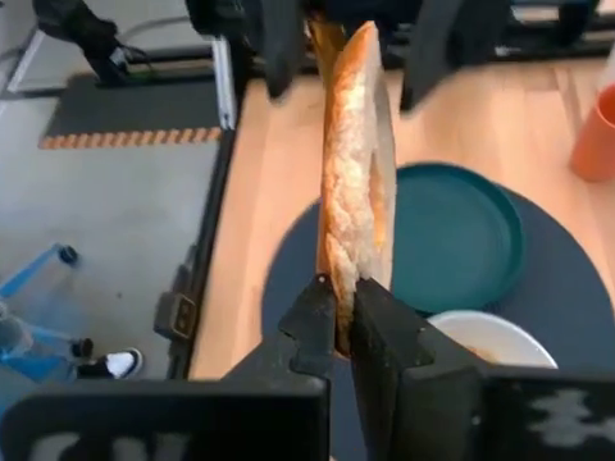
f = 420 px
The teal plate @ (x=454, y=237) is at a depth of 0.509 m.
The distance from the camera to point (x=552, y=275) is 0.483 m.
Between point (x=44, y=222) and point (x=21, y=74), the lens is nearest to point (x=44, y=222).
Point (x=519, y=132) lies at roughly 0.585 m from the camera.
